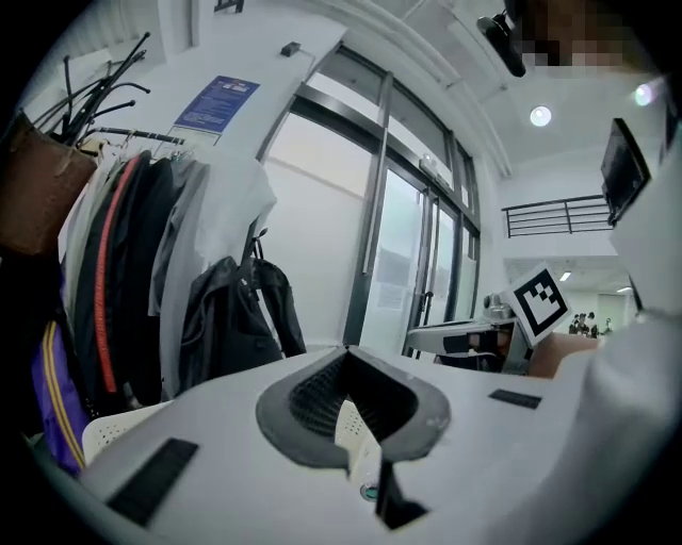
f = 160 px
Please identify which of the point at x=475, y=288 and the point at x=299, y=261 is nearest the camera.
point at x=299, y=261

Please identify which of the point at x=406, y=318 and the point at x=484, y=336 is nearest the camera.
point at x=484, y=336

Please identify which of the point at x=394, y=313 and the point at x=204, y=290 is nearest the camera.
point at x=204, y=290

Please report the distance between the lens and the point at x=338, y=302. Answer in metres.
1.186

Estimate how far the point at x=338, y=302 lies from the point at x=204, y=290 in the physical scene. Answer in metres.
0.906

